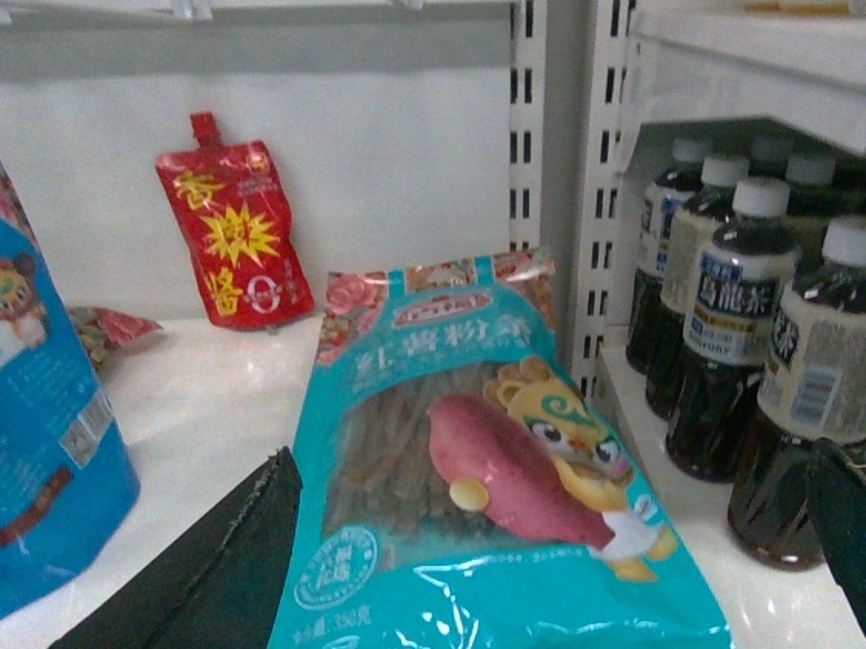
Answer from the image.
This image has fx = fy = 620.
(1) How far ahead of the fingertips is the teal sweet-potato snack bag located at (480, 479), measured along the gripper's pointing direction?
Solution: Around 6.1 in forward.
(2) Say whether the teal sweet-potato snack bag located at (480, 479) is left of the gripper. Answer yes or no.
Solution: Yes
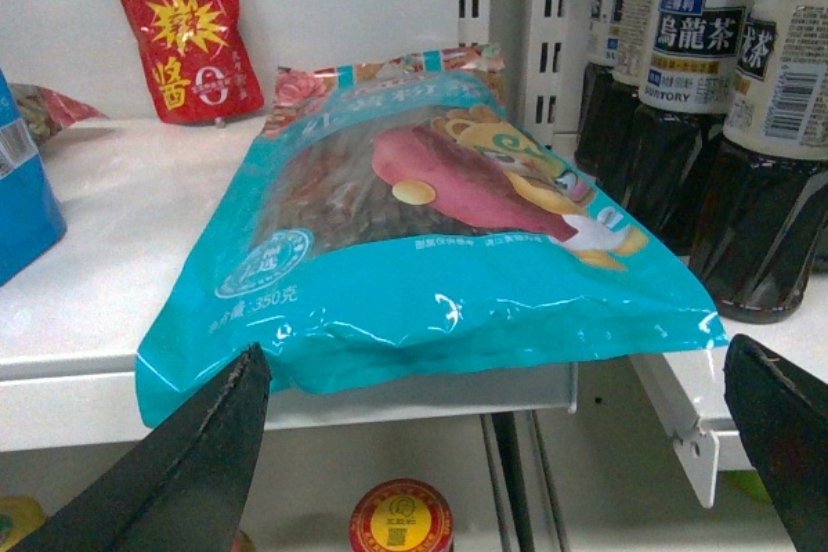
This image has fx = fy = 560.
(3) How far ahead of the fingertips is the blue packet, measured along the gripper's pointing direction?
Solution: Around 7.5 in forward.
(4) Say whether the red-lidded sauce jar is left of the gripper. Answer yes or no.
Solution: Yes
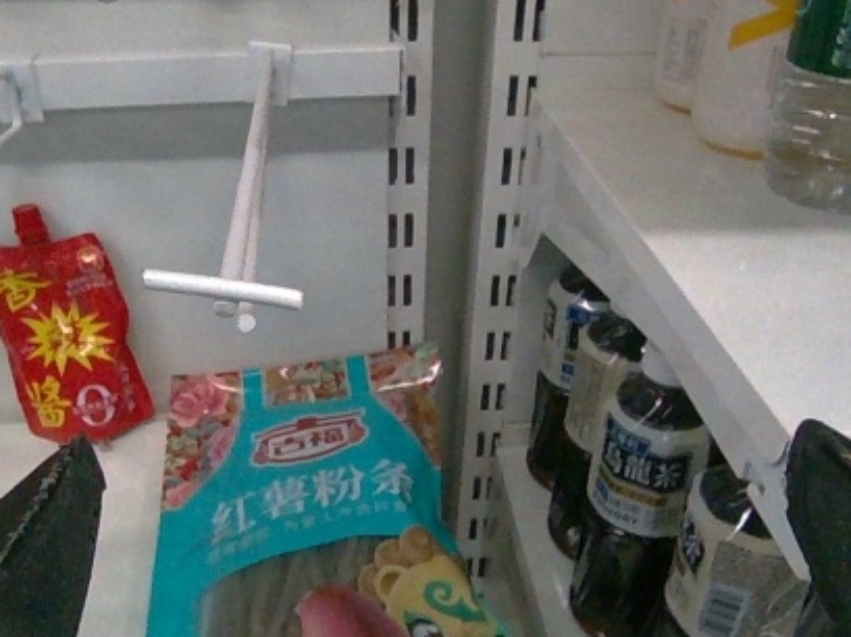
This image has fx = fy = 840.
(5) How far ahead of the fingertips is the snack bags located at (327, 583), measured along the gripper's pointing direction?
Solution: Around 8.8 in forward.
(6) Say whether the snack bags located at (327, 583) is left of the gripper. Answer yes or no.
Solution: Yes
